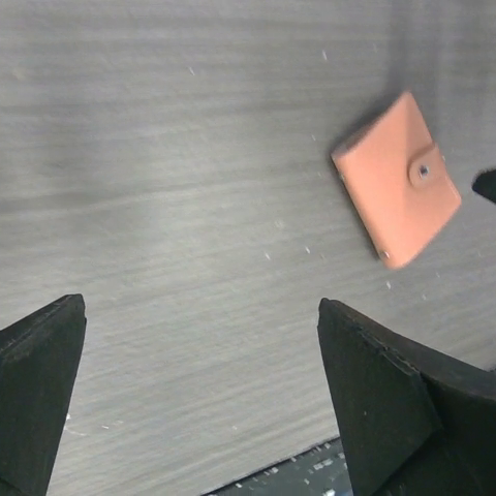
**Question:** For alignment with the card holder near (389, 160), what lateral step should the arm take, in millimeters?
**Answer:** right by 129 millimeters

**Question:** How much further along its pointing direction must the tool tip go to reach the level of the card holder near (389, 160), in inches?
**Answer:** approximately 6.4 inches

